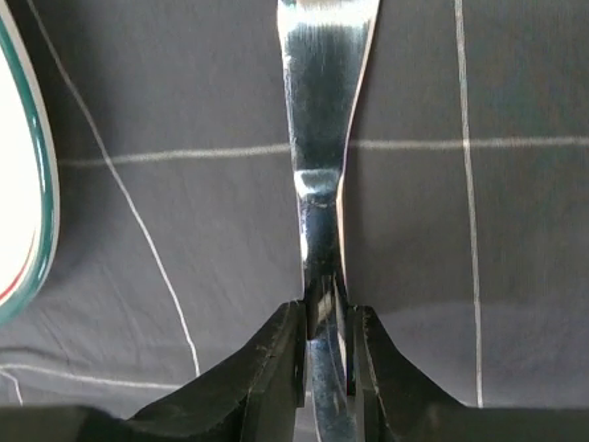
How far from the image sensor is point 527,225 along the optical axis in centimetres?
12.1

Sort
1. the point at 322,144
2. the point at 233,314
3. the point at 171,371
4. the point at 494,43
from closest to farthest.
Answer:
the point at 494,43 < the point at 322,144 < the point at 233,314 < the point at 171,371

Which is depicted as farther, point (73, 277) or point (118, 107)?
point (73, 277)

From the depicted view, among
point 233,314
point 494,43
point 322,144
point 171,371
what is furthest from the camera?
point 171,371

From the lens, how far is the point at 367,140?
0.124 meters

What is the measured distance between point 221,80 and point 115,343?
0.115 meters

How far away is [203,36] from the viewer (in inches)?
4.88

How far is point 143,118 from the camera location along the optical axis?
0.464 feet

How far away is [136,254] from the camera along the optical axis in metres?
0.170

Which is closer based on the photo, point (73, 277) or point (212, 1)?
point (212, 1)

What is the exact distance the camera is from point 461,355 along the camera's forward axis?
0.148 meters

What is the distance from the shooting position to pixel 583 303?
12.7 centimetres

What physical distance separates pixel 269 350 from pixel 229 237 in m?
0.054

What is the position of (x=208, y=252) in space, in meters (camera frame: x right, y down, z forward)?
(-0.026, 0.010, 0.160)

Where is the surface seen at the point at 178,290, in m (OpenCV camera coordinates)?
(-0.038, 0.023, 0.173)

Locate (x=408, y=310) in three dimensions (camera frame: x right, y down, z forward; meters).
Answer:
(0.033, 0.026, 0.147)

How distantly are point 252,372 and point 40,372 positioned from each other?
0.535ft

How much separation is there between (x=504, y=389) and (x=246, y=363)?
91mm

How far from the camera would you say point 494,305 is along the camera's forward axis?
0.446ft

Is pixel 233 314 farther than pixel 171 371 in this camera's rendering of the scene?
No

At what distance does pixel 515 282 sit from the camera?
0.427 feet

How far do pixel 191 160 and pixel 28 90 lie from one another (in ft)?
0.131

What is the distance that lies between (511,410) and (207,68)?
11.3 cm
